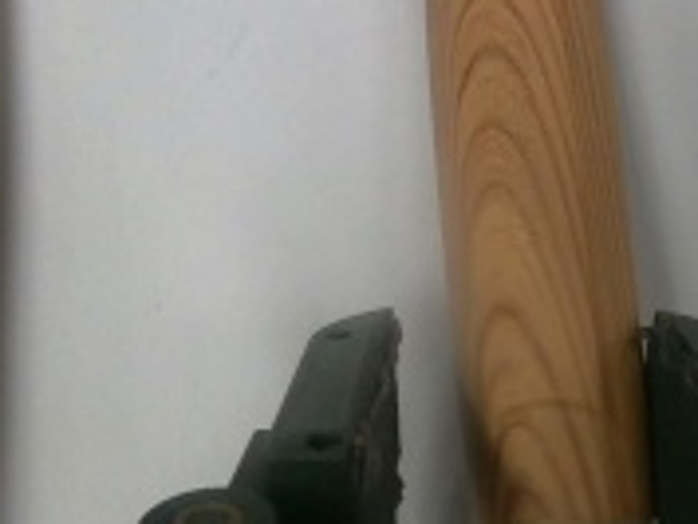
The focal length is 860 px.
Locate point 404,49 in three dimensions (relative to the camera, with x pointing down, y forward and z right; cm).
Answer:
(-3.2, 13.4, 0.9)

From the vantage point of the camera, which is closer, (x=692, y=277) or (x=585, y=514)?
(x=585, y=514)

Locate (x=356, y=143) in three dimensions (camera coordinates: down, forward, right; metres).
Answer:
(-0.018, 0.132, 0.002)

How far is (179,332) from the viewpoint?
0.429 feet

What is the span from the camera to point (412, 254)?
12.8 centimetres

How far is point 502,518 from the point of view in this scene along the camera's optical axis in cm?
10.3

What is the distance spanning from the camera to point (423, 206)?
12.9 centimetres

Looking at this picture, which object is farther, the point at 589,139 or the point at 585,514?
the point at 589,139

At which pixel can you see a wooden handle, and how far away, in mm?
(538,210), 111 mm

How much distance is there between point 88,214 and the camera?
136mm

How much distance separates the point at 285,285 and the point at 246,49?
37 millimetres

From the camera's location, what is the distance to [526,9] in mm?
118

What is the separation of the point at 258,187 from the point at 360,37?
0.091 ft

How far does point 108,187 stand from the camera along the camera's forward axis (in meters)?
0.137

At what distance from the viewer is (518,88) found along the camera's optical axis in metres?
0.115

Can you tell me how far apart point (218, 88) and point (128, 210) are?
0.076 feet

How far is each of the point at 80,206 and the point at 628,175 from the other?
8.3cm
